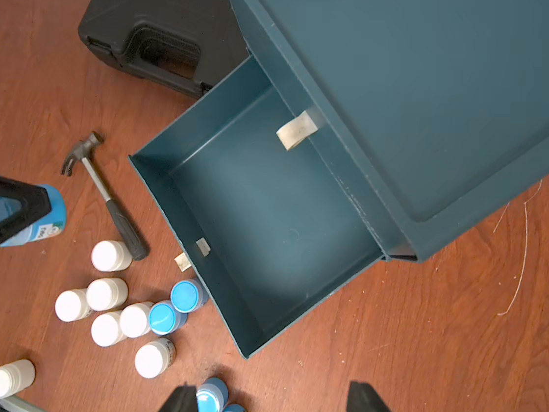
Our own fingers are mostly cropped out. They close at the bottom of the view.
the light blue paint can seen at (52,214) separation from fingertips:
7.8 inches
